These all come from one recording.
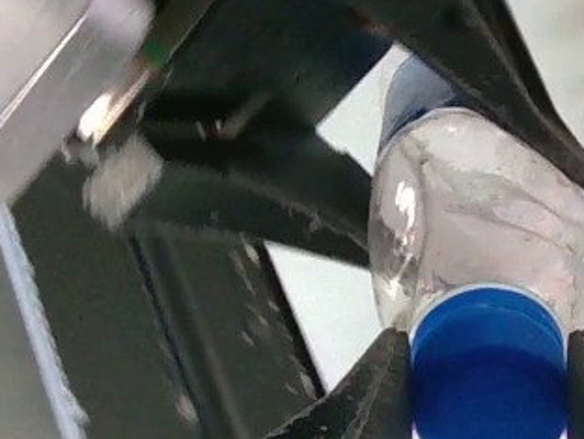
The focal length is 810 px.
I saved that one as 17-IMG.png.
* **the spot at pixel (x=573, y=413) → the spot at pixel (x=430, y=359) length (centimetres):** 2.5
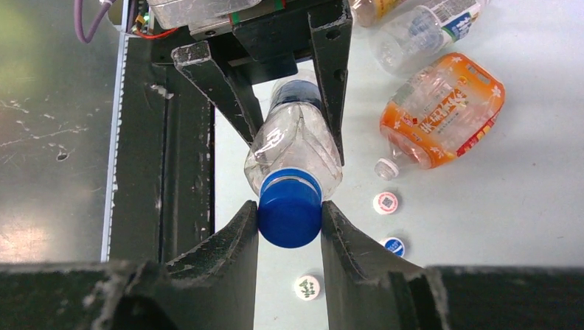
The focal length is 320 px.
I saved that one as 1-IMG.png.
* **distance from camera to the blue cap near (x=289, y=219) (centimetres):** 13.7
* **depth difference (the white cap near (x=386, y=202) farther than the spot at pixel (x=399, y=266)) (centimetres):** 34.1
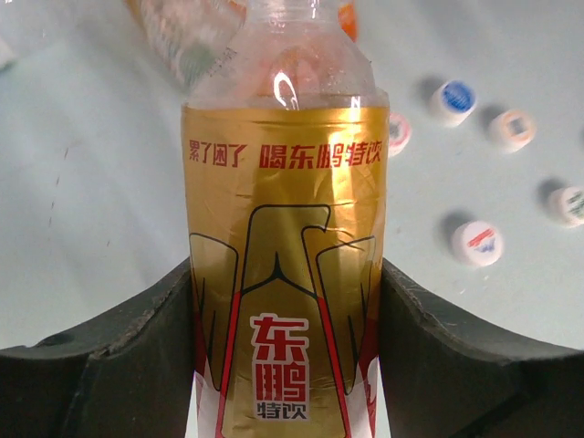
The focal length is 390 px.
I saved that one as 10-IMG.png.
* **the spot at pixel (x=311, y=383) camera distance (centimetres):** 11.0
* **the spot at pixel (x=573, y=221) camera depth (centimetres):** 27.7
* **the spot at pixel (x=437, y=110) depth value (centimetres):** 28.9
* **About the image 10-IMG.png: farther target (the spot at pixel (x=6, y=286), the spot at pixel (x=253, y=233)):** spot at pixel (x=6, y=286)
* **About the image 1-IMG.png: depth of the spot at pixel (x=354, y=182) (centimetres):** 42.5
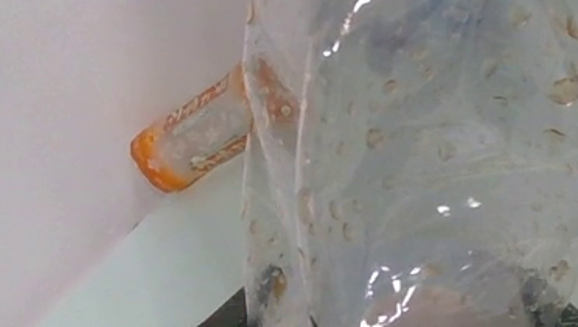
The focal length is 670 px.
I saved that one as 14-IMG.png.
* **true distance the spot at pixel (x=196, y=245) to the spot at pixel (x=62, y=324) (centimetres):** 17.0
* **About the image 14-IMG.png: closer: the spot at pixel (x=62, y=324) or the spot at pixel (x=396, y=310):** spot at pixel (x=396, y=310)
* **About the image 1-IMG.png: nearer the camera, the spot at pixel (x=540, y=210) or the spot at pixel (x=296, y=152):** spot at pixel (x=296, y=152)
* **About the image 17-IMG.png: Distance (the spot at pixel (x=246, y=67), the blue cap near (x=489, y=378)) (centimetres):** 10.1
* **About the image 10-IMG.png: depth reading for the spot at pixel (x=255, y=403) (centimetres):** 11.2
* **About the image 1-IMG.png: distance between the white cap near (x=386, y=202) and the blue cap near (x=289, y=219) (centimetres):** 30.3
